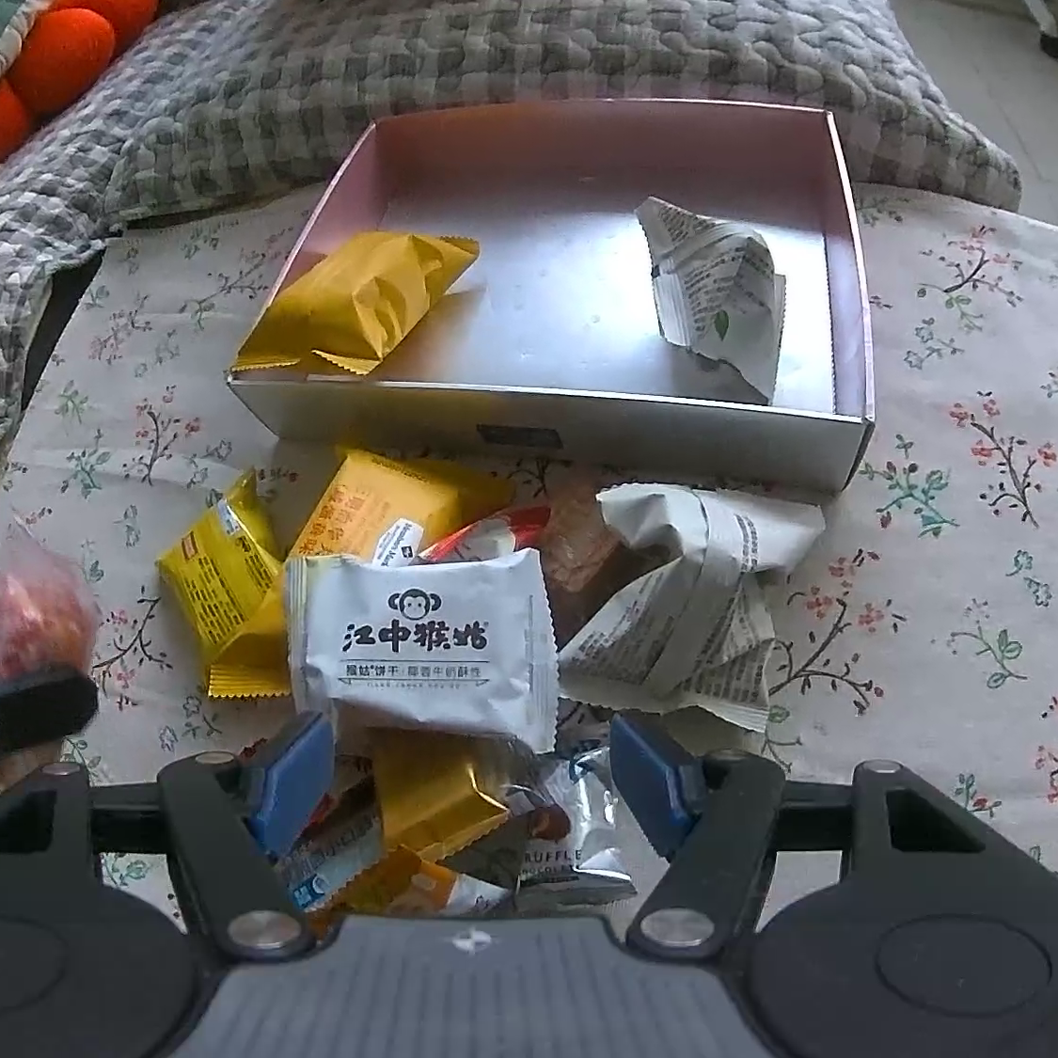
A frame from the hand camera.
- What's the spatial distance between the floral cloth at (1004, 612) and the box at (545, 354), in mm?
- About 218mm.
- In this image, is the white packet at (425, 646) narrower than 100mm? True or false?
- True.
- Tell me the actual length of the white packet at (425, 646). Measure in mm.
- About 82mm.
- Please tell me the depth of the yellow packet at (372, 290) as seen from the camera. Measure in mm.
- About 270mm.
